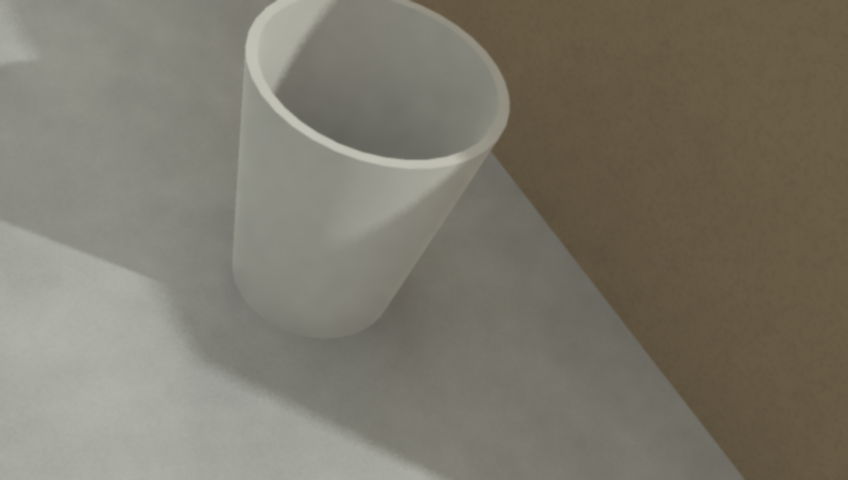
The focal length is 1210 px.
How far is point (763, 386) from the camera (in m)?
0.353
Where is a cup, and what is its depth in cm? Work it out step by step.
Location: (334, 198)
Opposite edges: (238, 161), (472, 175)
Span in pixels = √((472 - 238)² + (175 - 161)²) = 234 px
Physical span ≈ 6.4 cm
Distance = focal length · physical span / span in pixels = 1210 · 6.4 / 234 = 33.1 cm
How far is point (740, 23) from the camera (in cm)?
33.1
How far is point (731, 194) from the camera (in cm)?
34.7
